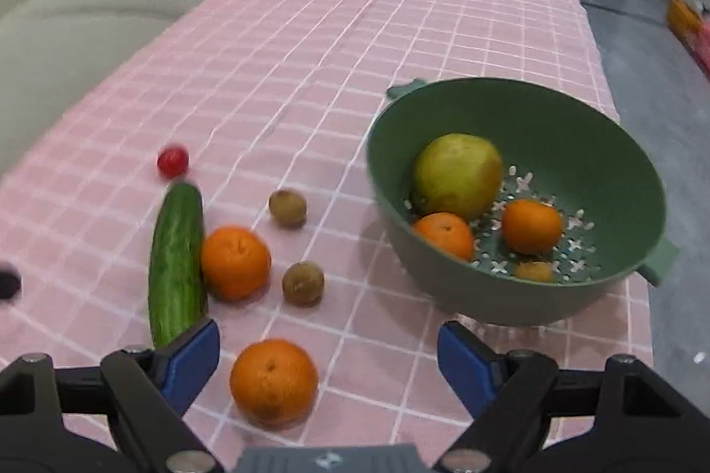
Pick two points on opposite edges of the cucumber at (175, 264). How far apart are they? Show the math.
Physical size ≈ 3.6 cm
Edge pixels: (148, 264), (202, 264)
Size in the image = 202 - 148 = 54 px
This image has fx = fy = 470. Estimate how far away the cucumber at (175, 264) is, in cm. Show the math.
Distance from the camera = focal length × physical size / size in the image = 470 × 3.6 / 54 = 31.3 cm
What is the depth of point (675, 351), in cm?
65.7
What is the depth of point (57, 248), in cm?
35.0
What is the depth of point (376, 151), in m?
0.29
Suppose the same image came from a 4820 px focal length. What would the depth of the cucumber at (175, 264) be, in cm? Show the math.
Distance from the camera = focal length × physical size / size in the image = 4820 × 3.6 / 54 = 321.3 cm
